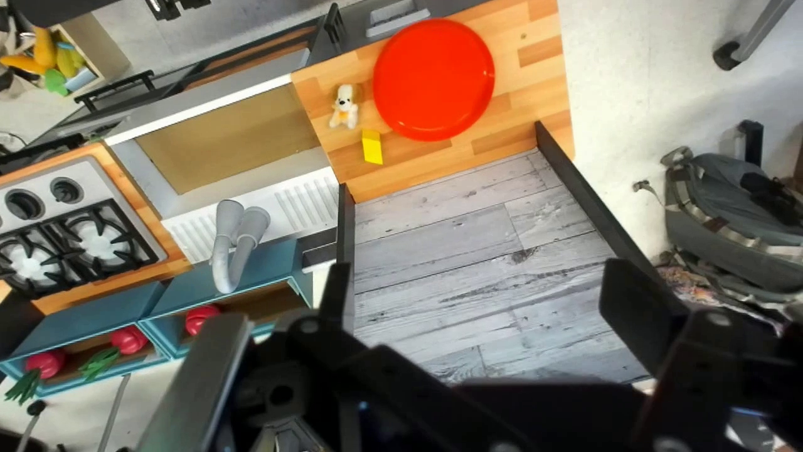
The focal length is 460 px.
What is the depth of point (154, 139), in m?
0.82
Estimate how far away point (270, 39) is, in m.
1.05
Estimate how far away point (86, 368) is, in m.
0.77
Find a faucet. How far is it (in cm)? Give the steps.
Pixel: (233, 226)
Edge pixels: (221, 292), (245, 208)
Apparent size = sqrt((245 - 221)**2 + (292 - 208)**2) = 87 px
Real size ~ 12.1 cm
Depth = focal length * real size / apparent size = 460 * 12.1 / 87 = 64.0 cm
